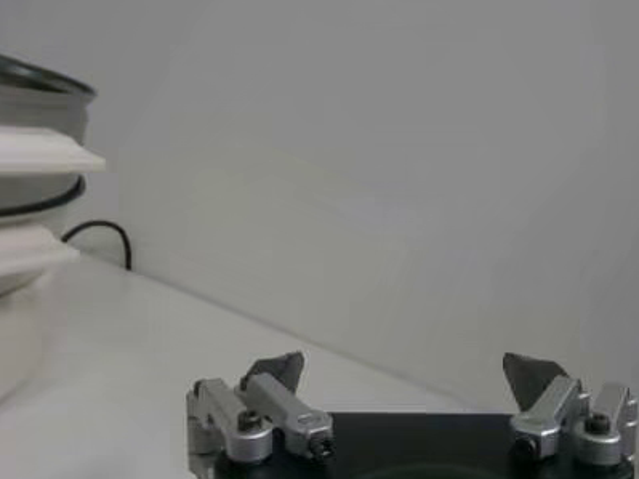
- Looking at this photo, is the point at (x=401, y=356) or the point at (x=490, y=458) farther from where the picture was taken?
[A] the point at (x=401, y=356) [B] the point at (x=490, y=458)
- A
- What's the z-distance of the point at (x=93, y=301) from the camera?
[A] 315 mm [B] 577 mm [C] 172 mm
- B
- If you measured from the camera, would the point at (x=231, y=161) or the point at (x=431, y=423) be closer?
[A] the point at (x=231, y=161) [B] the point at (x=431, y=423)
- B
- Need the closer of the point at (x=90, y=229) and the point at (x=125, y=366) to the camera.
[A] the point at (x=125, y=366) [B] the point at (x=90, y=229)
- A
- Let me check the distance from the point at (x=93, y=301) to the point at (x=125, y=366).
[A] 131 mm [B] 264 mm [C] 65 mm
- A
